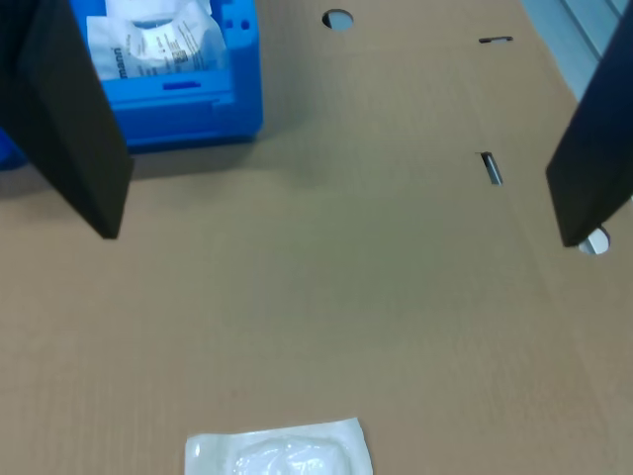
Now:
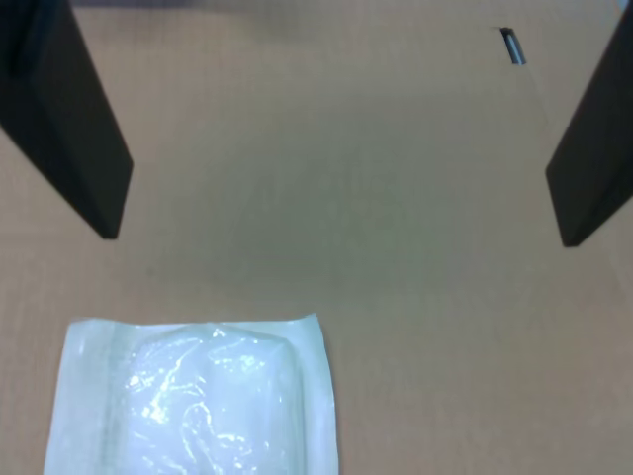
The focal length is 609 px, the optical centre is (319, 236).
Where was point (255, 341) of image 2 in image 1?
[317, 447]
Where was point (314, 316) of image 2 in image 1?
[355, 418]
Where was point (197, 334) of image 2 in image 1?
[277, 446]
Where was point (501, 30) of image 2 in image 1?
[482, 154]
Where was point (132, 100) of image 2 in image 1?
[205, 253]
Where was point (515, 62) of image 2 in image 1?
[495, 182]
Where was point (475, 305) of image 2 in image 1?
[474, 394]
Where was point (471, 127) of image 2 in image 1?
[462, 244]
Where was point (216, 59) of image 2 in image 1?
[262, 210]
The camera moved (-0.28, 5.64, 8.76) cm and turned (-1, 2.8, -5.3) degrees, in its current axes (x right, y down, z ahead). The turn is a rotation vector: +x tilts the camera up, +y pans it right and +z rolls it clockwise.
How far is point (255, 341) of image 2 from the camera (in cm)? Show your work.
Same point in image 1: (317, 447)
Lens distortion: small
Without the rotation = (317, 447) rotated by (1, -2.8, 5.3) degrees = (268, 433)
Shift in y = 433 - 341 = 92 px
Pixels from centre = 433 - 236 = 197 px
Depth = (focal length × move down - pixels from centre × move ahead) / shift = (609 × 5.64 - 197 × 8.76) / 92 = (3434.76 - 1725.72) / 92 = 1709.04 / 92 = 18.6 cm
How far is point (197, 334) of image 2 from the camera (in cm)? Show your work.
Same point in image 1: (277, 446)
Lens distortion: small
Without the rotation = (277, 446) rotated by (1, -2.8, 5.3) degrees = (229, 429)
Shift in y = 429 - 334 = 95 px
Pixels from centre = 429 - 236 = 193 px
Depth = (focal length × move down - pixels from centre × move ahead) / shift = (609 × 5.64 - 193 × 8.76) / 95 = (3434.76 - 1690.68) / 95 = 1744.08 / 95 = 18.4 cm
